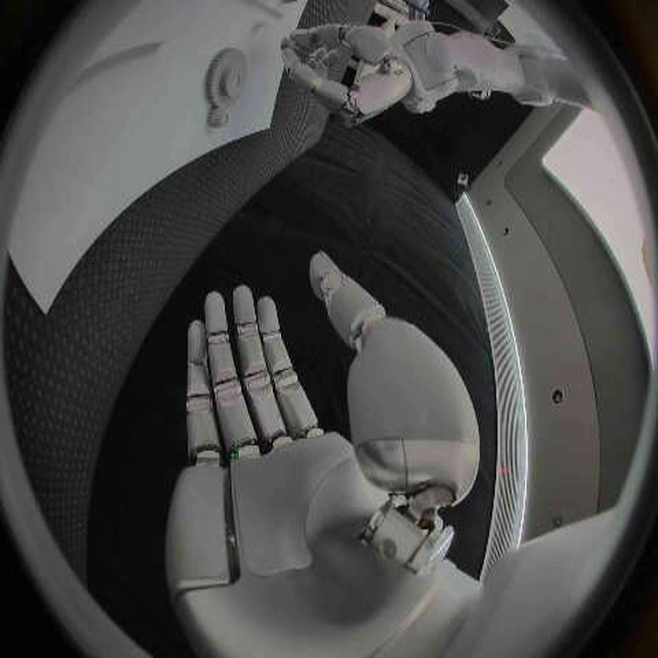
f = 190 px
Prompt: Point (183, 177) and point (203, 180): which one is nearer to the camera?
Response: point (183, 177)

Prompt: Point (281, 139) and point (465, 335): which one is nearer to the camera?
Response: point (281, 139)

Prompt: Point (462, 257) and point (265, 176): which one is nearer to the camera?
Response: point (265, 176)

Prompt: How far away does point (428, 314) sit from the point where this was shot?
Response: ~39.2 inches

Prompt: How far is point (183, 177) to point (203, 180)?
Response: ~1.7 inches

